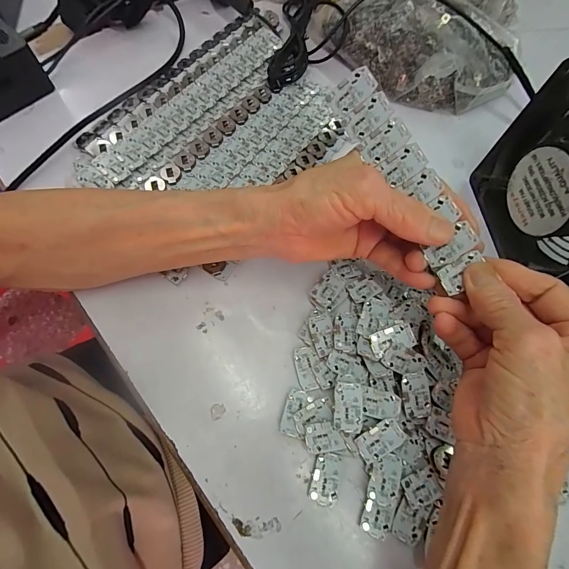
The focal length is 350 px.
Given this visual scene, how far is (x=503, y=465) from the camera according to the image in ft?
0.518

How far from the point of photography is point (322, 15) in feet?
1.179

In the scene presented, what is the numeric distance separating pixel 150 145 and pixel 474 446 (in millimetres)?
321

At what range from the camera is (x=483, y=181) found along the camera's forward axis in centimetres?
30.3

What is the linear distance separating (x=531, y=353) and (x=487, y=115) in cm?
30.1

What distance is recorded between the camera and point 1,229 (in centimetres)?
21.2

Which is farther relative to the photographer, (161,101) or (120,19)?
(120,19)

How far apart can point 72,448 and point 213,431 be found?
0.561ft

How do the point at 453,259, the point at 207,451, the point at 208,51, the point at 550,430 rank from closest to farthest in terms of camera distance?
the point at 550,430 → the point at 453,259 → the point at 207,451 → the point at 208,51

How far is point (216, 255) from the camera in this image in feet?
0.777

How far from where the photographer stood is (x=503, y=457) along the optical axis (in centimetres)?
15.9

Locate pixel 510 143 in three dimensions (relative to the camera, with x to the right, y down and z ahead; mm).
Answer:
(178, -111, 274)

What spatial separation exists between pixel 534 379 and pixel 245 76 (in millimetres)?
350

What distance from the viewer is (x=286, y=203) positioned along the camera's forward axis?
0.204 m

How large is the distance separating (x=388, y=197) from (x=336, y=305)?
0.324 feet

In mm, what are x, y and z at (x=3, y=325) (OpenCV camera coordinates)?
(-843, 123, 1046)

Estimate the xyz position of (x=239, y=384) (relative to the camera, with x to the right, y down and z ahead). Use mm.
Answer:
(-32, 70, 243)

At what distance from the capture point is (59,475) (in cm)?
29.3

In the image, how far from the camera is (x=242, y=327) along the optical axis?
0.260 meters

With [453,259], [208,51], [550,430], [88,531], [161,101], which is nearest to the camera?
[550,430]

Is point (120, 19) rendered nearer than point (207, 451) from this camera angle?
No

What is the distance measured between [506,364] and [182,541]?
338 mm

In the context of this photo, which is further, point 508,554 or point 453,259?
point 453,259
